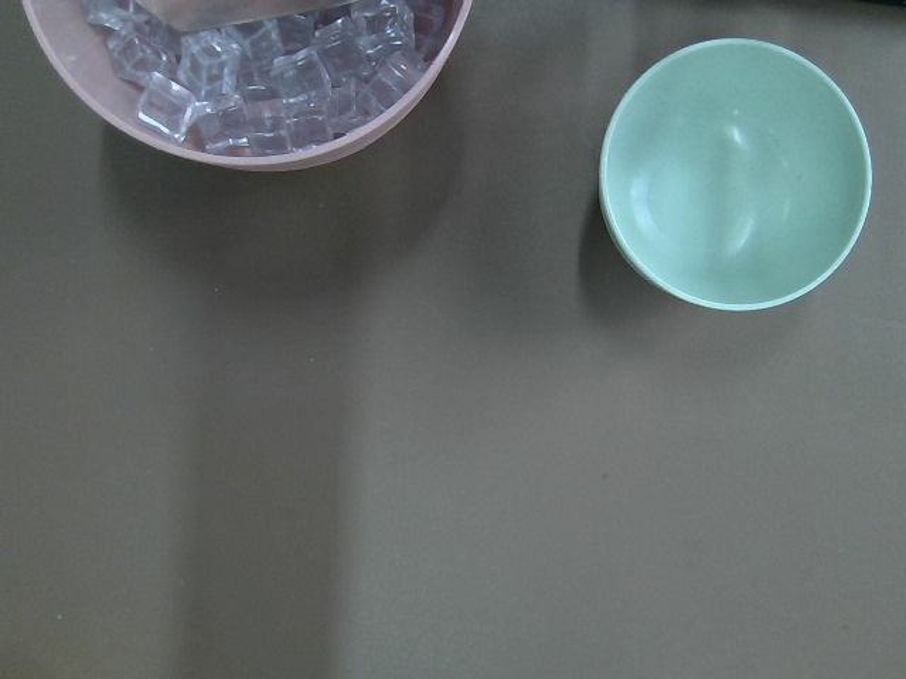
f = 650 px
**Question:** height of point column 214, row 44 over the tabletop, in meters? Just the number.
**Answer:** 0.060

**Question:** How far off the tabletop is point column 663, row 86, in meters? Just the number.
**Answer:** 0.045

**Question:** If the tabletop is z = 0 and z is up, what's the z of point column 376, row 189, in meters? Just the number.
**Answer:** 0.000

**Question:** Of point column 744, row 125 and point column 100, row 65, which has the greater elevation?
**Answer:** point column 100, row 65

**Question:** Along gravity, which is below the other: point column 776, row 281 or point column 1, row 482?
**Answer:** point column 1, row 482

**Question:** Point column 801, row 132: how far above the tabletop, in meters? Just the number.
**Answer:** 0.035

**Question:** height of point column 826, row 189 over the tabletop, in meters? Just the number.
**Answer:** 0.039

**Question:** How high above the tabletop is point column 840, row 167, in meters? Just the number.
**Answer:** 0.046

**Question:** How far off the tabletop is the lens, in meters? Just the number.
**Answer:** 0.371

